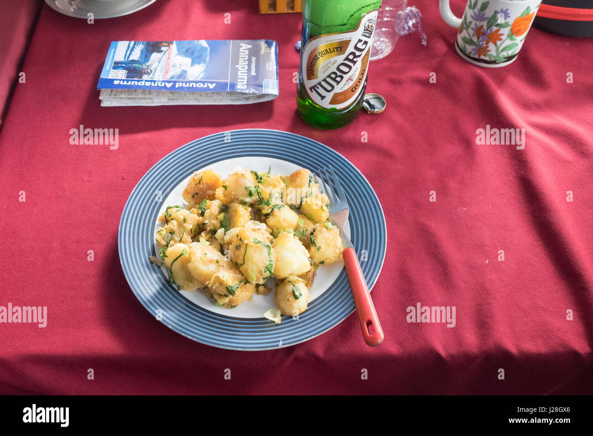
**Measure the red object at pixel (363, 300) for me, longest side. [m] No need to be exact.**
0.08m

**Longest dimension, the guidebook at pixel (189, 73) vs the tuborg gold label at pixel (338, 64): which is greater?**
The guidebook

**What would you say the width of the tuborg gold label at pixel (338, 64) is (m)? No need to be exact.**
0.07m

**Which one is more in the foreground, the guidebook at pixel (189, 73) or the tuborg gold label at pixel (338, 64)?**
The tuborg gold label

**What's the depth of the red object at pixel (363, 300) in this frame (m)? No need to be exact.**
0.46m

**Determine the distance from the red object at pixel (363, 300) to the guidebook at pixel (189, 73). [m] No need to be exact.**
0.34m

